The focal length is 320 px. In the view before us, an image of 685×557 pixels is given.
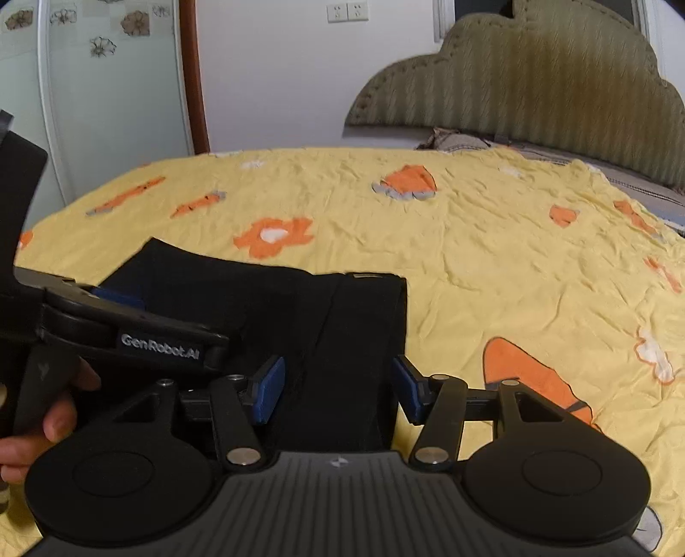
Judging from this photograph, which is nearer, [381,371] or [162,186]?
[381,371]

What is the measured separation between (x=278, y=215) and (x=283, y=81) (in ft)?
3.808

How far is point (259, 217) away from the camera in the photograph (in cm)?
40.2

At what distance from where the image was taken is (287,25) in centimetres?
104.0

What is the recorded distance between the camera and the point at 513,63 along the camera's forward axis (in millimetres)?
903

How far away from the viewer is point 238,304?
0.717ft

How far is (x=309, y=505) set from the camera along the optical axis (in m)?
0.044

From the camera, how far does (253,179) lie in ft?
1.801

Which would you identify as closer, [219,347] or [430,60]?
[219,347]

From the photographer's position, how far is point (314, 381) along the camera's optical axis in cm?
16.2

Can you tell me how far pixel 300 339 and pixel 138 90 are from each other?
1.405m

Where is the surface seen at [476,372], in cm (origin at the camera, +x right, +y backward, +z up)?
(9.0, -19.6, -5.6)

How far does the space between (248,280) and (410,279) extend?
14.0cm

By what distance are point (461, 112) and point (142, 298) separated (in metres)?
1.297

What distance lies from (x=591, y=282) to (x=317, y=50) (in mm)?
1360

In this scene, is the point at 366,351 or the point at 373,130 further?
the point at 373,130

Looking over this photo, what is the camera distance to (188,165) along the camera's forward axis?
71.0 cm

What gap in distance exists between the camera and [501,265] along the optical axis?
11.76 inches

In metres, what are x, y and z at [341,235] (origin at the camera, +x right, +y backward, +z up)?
(0.000, -0.350, 0.059)

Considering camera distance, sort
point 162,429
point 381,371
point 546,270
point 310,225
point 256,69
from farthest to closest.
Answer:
point 256,69 > point 310,225 > point 546,270 > point 381,371 > point 162,429

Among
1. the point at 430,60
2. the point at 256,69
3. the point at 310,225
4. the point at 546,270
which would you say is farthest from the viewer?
the point at 256,69

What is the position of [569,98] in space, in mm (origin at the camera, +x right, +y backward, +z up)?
(948, -908, 792)

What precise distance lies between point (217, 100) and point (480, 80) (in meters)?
1.202
